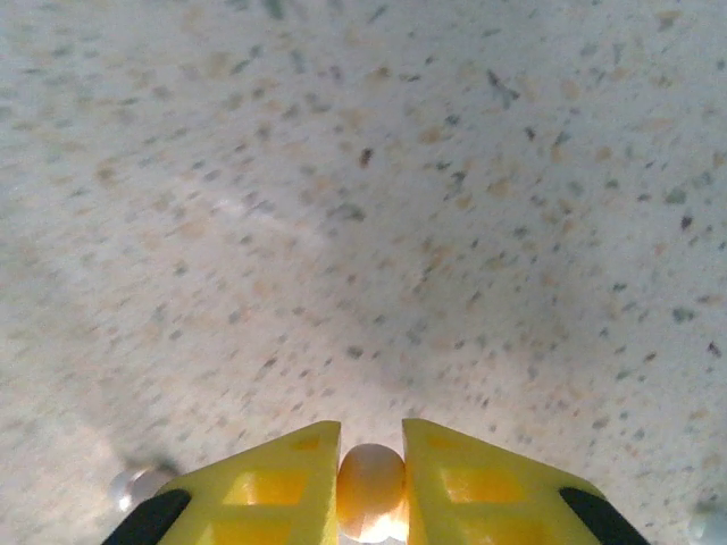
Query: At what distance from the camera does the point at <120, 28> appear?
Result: Approx. 79 mm
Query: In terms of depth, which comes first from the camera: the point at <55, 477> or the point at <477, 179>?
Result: The point at <477, 179>
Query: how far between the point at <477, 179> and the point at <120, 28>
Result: Approx. 70 mm
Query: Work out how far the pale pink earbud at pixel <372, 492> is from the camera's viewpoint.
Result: Approx. 85 mm
